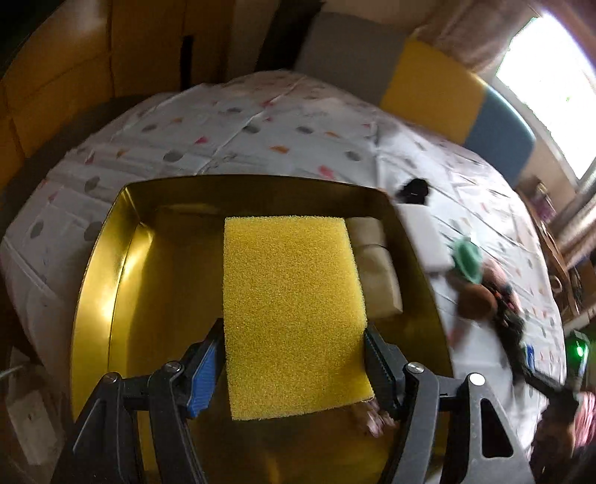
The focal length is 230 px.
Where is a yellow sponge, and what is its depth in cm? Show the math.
Position in the image: (291, 312)
Edge pixels: (223, 321), (365, 307)
Apparent size = √((365 − 223)² + (321 − 307)²) = 143 px
Physical size ≈ 6.9 cm
Distance = focal length × physical size ÷ apparent size = 230 × 6.9 ÷ 143 = 11.1 cm
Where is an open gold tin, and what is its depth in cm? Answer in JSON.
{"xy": [111, 298], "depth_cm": 15.6}
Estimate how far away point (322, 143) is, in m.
0.352
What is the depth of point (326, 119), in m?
0.413
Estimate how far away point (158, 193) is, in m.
0.194
